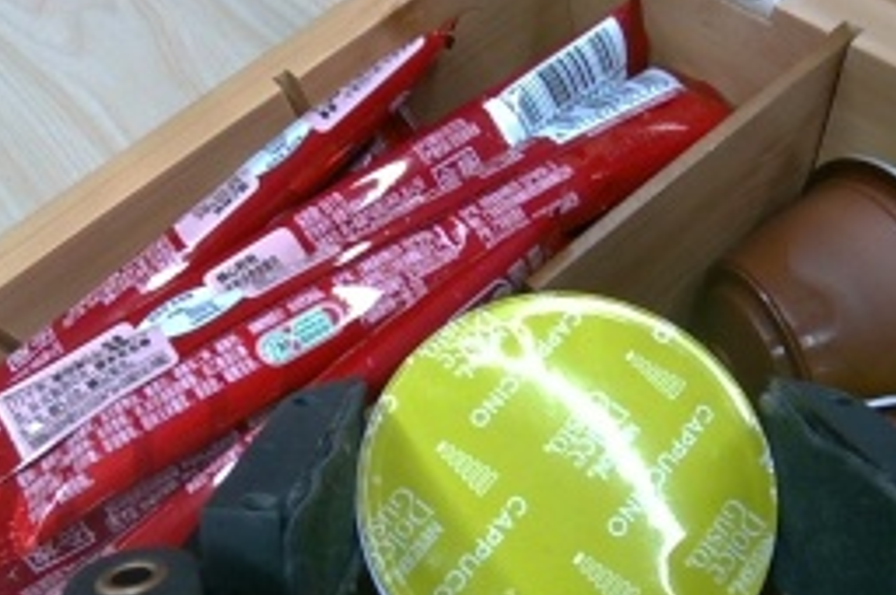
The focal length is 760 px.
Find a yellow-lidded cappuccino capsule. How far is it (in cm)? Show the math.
Position in the image: (565, 488)
Edge pixels: (358, 500), (775, 500)
Span in the image = 775 - 358 = 417 px
Actual span ≈ 4.5 cm
Distance from the camera = focal length * actual span / span in the image = 760 * 4.5 / 417 = 8.2 cm
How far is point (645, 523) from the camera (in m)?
0.077
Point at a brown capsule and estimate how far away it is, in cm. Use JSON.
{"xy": [852, 292], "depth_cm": 12.2}
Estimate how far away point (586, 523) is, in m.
0.077
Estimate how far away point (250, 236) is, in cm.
13.0
